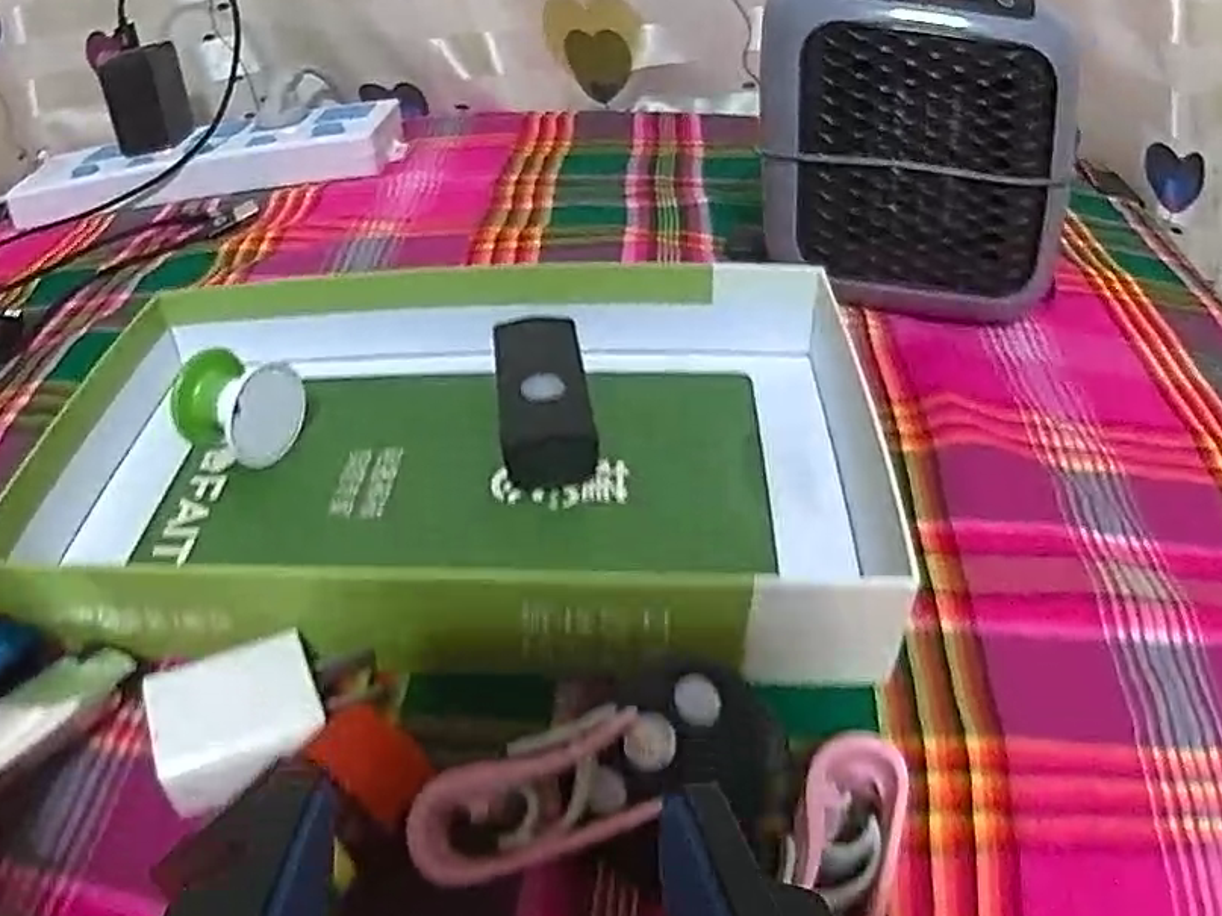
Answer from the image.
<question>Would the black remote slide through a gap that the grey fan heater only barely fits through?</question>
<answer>yes</answer>
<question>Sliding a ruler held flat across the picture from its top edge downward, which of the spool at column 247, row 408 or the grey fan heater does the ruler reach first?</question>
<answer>the grey fan heater</answer>
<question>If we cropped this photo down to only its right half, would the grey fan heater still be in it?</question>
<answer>yes</answer>
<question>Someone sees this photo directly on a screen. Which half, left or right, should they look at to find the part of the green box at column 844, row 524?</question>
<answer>right</answer>
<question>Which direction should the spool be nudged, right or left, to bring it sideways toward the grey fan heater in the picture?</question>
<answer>right</answer>
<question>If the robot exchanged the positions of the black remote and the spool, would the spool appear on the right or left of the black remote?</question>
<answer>right</answer>
